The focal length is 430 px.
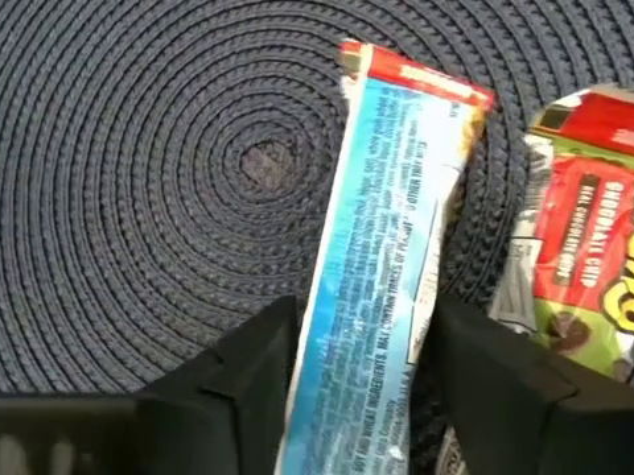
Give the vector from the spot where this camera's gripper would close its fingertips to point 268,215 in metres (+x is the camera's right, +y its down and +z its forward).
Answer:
(-0.026, -0.026, 0.011)

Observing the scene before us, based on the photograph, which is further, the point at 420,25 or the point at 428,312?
the point at 420,25

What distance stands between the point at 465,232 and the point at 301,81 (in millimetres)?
64

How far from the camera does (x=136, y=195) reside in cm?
13.0

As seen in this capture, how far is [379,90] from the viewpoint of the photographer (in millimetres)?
92

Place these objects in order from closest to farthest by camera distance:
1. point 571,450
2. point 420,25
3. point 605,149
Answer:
point 571,450
point 605,149
point 420,25

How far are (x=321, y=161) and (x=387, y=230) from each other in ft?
0.13

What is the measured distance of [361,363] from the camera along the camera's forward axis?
0.09 m

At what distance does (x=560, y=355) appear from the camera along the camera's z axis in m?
0.07

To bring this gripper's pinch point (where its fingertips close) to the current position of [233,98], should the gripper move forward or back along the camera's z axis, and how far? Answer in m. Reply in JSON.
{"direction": "forward", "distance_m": 0.020}

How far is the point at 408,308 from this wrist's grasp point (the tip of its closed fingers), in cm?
2.4

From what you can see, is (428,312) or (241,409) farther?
(428,312)

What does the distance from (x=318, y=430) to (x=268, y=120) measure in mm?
84

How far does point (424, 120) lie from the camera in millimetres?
90

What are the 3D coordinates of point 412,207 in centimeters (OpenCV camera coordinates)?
(2.0, -0.6, 8.8)

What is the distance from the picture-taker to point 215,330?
11.7 centimetres

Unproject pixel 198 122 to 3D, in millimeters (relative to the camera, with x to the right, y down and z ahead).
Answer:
(-36, -35, 131)

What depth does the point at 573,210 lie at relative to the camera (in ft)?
0.26

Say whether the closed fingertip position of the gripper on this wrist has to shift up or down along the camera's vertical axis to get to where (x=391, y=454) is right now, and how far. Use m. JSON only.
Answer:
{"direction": "down", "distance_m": 0.024}

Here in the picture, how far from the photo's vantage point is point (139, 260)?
12.5cm

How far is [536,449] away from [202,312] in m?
0.09

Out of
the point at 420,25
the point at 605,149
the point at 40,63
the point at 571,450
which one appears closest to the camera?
the point at 571,450

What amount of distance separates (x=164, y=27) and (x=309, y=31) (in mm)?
48

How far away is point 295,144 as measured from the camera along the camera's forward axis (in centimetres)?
12.3

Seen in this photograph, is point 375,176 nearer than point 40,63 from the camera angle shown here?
Yes

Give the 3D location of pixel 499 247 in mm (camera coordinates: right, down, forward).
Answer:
(46, 2, 107)
